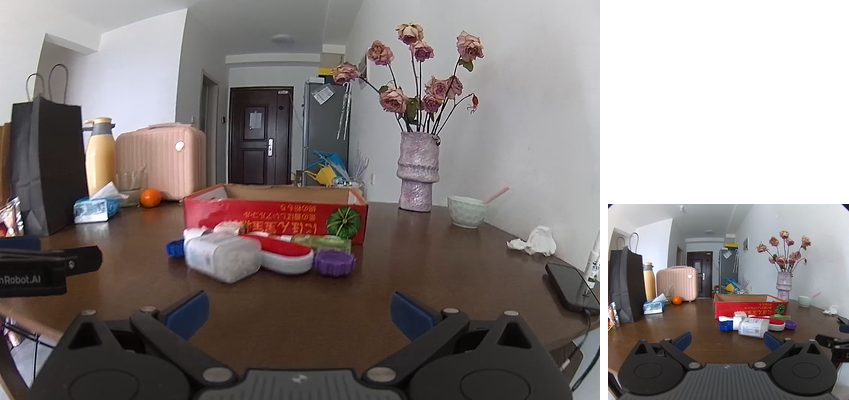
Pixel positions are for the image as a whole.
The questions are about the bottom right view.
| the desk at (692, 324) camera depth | 0.375 m |
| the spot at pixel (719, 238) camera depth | 4.125 m |
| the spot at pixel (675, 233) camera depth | 2.660 m |
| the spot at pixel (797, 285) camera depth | 0.891 m |
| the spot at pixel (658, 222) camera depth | 2.070 m |
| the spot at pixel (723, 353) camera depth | 0.229 m |
